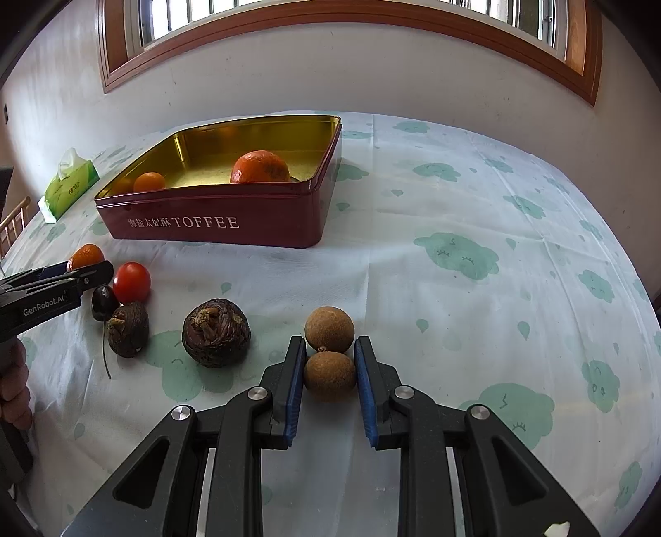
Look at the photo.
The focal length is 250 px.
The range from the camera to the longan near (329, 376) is 4 inches.
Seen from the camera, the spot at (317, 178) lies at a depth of 6 inches.
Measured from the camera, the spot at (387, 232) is 7 inches away.
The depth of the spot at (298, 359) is 4 inches.
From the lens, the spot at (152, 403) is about 4 inches away.
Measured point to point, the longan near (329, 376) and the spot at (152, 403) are 4 inches apart.
